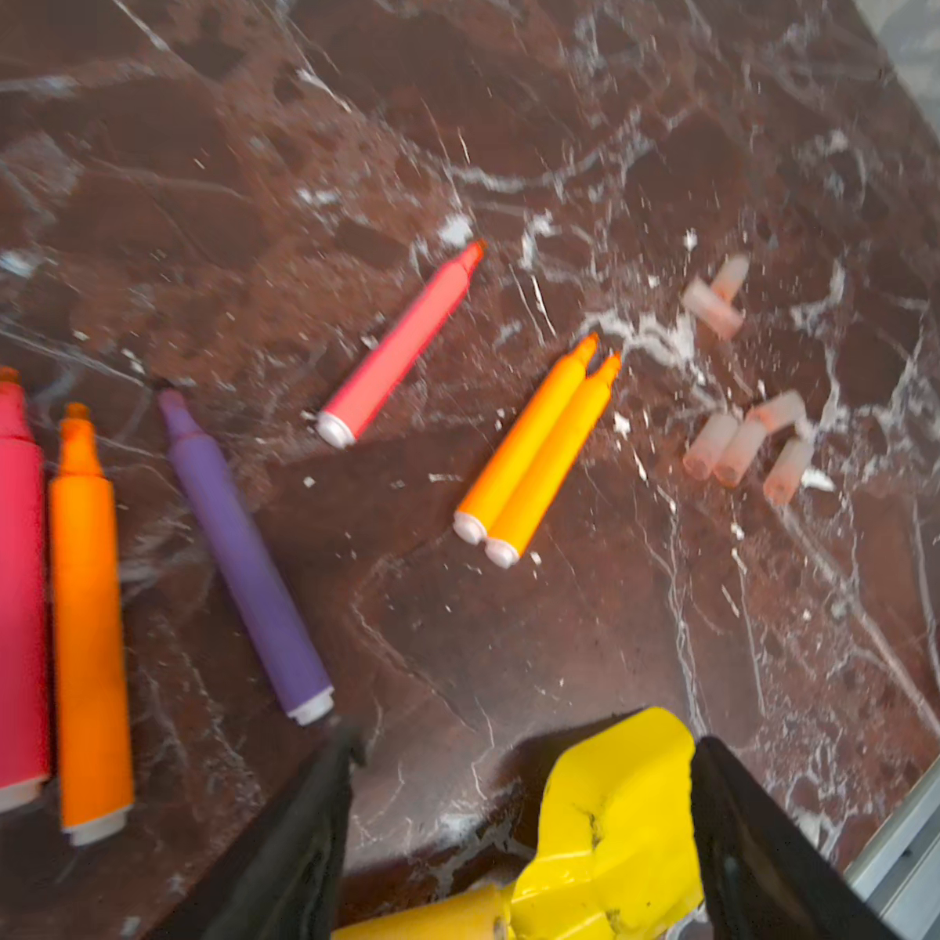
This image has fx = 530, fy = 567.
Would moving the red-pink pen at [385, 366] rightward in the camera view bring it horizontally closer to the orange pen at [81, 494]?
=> no
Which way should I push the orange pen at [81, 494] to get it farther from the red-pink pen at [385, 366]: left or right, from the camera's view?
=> left
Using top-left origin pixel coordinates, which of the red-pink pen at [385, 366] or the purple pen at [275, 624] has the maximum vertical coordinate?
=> the purple pen
